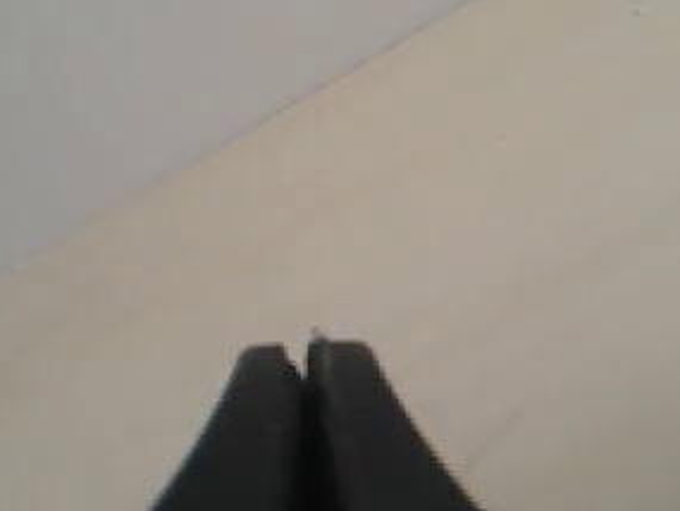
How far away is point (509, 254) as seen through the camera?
0.439 metres

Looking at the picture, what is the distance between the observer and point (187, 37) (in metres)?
0.601

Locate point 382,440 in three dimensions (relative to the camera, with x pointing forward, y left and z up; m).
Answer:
(0.097, -0.003, -0.015)

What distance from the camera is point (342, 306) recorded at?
0.466 meters

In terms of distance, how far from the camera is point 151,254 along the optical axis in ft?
1.920

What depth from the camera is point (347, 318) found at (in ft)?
1.505

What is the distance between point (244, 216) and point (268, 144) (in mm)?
62

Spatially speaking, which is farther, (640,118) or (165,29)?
(165,29)

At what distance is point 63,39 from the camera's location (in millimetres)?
589

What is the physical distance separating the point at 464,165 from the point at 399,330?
97 mm

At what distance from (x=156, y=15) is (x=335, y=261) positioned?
0.601 feet

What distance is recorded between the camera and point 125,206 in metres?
0.645

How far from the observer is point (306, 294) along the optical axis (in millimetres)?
486

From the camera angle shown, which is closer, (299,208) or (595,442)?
(595,442)

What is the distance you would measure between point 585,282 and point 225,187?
24.5 centimetres

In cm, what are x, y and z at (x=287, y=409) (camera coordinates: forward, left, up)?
(10.2, 0.5, -1.3)

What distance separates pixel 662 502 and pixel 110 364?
0.887 ft

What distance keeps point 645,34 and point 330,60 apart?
0.588 feet

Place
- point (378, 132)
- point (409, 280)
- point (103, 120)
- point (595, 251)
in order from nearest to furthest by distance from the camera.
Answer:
point (595, 251), point (409, 280), point (378, 132), point (103, 120)

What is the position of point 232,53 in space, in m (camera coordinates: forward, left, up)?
(0.611, 0.057, 0.106)

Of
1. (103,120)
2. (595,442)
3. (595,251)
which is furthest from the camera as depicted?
(103,120)

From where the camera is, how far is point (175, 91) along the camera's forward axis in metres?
0.617

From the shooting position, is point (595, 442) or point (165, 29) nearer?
point (595, 442)
